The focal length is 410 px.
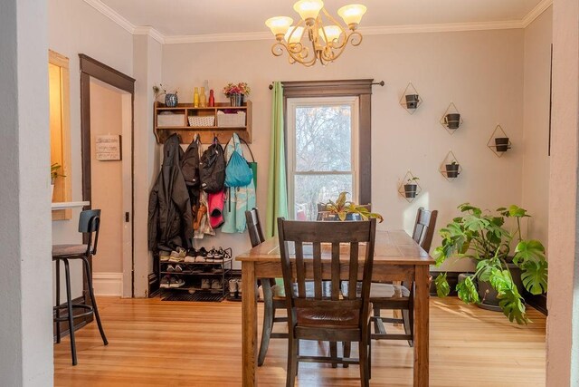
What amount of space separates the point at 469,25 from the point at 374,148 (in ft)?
5.04

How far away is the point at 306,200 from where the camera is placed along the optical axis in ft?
14.5

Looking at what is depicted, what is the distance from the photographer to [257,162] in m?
4.37

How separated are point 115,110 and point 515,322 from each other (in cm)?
437

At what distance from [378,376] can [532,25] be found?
3549mm

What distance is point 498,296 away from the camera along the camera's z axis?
335cm

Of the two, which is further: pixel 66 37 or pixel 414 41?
pixel 414 41

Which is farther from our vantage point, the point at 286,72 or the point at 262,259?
the point at 286,72

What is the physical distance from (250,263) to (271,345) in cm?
109

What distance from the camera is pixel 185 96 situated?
4.44 m

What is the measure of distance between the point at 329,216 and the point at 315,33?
120 centimetres

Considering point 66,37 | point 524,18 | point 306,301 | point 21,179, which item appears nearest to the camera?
point 21,179

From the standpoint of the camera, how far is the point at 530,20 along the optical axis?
3895 mm

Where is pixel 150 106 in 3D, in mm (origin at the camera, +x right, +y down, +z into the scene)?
(-1444, -903, 4215)

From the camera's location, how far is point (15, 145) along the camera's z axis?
1095mm

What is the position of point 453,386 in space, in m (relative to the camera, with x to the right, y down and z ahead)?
(0.94, 1.10, 2.32)

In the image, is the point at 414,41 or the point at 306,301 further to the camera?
the point at 414,41

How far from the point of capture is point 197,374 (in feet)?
8.07

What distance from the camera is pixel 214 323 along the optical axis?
3.40 metres

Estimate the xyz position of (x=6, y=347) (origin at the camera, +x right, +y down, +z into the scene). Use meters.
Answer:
(-0.77, 0.42, 1.11)

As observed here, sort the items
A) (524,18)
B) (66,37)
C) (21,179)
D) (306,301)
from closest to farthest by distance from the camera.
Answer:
(21,179), (306,301), (66,37), (524,18)

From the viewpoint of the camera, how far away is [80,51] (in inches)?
134

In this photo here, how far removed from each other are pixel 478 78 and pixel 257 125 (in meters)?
2.31
